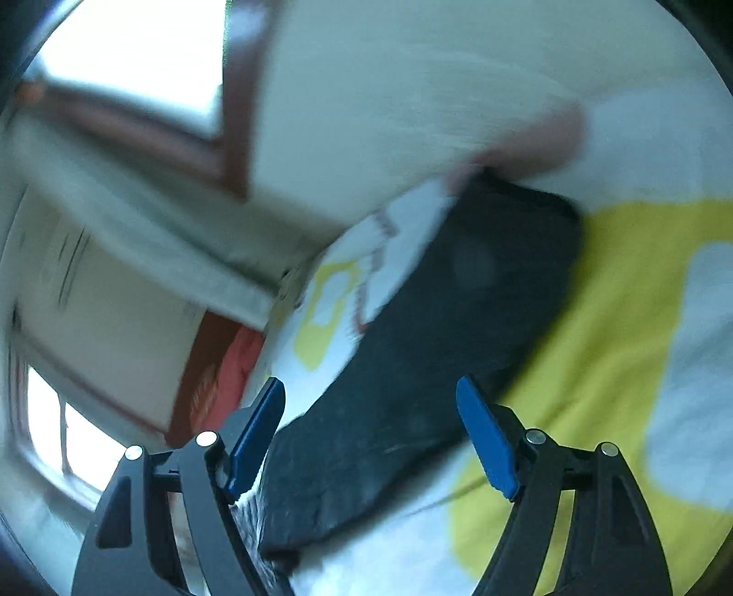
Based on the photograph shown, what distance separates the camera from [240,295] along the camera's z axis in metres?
0.685

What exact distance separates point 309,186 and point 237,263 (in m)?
0.338

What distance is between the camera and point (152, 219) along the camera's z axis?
0.592 m

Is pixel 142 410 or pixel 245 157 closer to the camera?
pixel 245 157

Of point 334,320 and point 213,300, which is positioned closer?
point 334,320

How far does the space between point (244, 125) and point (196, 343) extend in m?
1.509

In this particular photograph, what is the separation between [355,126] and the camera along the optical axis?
11.53 inches

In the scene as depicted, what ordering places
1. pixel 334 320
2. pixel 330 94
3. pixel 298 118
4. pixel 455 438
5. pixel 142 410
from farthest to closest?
pixel 142 410 > pixel 334 320 > pixel 298 118 > pixel 330 94 > pixel 455 438

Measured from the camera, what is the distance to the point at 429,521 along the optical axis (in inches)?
5.09

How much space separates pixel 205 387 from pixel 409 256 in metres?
1.353

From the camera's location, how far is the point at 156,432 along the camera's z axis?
4.466ft

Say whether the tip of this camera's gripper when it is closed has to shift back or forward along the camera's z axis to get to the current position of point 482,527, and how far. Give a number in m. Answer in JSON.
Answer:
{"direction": "back", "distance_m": 0.032}

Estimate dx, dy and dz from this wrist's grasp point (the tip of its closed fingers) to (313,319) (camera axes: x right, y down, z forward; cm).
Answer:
(-11.5, -1.0, 42.9)

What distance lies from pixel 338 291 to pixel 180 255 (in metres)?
0.488

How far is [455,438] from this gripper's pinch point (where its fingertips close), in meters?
0.067

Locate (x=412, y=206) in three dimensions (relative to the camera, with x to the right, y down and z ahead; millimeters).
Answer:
(55, -131, 350)

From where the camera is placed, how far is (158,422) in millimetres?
1402

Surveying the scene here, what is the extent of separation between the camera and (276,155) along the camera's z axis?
412mm

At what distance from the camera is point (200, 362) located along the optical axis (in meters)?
1.478

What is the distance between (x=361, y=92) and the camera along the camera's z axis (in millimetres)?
235

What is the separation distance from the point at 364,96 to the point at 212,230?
24.22 inches

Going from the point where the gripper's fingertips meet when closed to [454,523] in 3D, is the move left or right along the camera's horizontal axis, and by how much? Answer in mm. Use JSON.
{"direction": "right", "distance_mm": 45}

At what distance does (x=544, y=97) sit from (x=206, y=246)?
78.3cm

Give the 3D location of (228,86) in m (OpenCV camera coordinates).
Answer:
(-0.188, -0.292, 0.254)

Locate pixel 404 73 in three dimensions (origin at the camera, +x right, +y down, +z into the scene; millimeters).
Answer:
(32, -214, 192)

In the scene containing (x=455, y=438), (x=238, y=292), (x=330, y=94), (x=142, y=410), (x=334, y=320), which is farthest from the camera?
(x=142, y=410)

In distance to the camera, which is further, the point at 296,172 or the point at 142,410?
the point at 142,410
